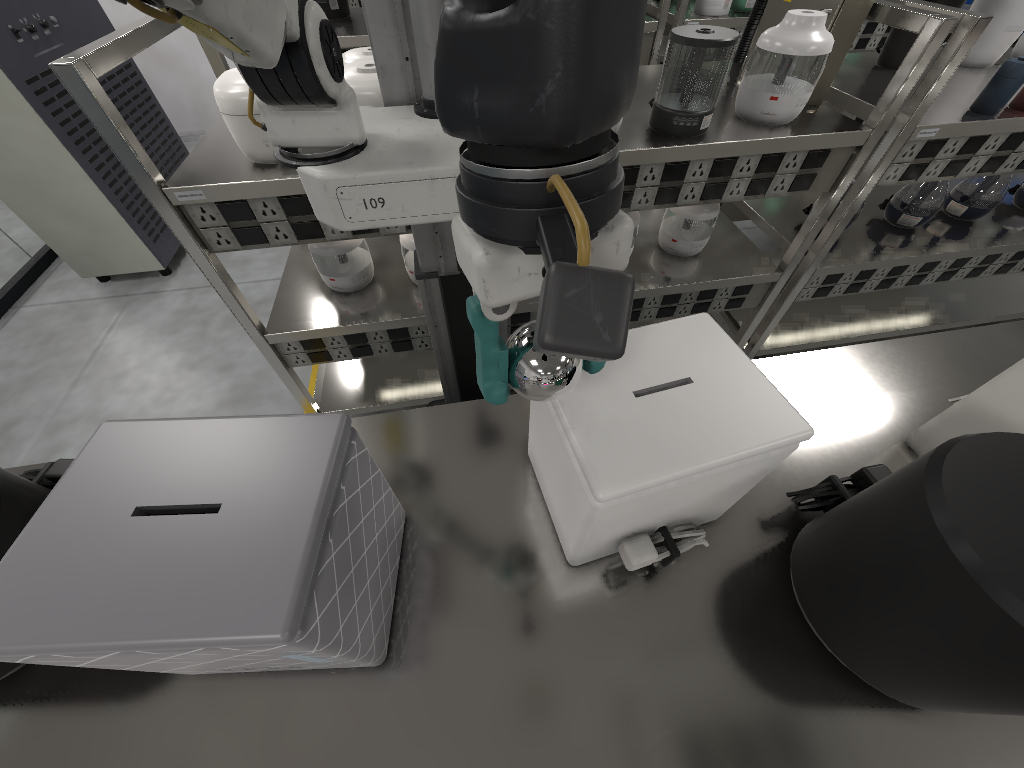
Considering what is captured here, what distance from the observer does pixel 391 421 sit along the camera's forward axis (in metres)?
0.49

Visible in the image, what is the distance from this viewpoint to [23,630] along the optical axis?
0.19 metres

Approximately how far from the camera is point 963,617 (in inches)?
9.03

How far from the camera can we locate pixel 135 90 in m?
2.32

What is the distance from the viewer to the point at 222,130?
43.18 inches

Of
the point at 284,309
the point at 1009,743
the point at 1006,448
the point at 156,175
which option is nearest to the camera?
the point at 1006,448

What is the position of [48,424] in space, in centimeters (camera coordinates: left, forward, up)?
(207.1, 175.6, -18.1)

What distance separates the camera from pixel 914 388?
51.9 centimetres

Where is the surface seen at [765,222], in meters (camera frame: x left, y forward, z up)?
(-1.065, 1.652, 0.679)

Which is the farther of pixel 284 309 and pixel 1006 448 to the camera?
pixel 284 309

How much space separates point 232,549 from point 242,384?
6.664 ft

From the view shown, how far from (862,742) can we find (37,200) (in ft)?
11.06

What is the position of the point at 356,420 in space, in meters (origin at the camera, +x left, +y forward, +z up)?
(0.195, 0.493, -0.046)

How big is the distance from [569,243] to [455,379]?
1.15 metres

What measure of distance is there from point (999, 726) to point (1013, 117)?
1.67 metres

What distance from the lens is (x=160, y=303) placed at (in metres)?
2.27

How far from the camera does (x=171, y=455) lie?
0.823ft

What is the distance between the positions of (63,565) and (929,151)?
1.92m

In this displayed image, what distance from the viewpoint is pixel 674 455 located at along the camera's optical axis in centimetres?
26.5

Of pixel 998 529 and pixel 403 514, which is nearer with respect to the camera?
pixel 998 529

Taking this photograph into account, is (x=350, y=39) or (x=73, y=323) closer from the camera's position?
(x=350, y=39)

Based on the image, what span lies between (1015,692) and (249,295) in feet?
9.38

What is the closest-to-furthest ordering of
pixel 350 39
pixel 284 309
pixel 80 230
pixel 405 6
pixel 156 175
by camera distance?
1. pixel 405 6
2. pixel 156 175
3. pixel 284 309
4. pixel 350 39
5. pixel 80 230
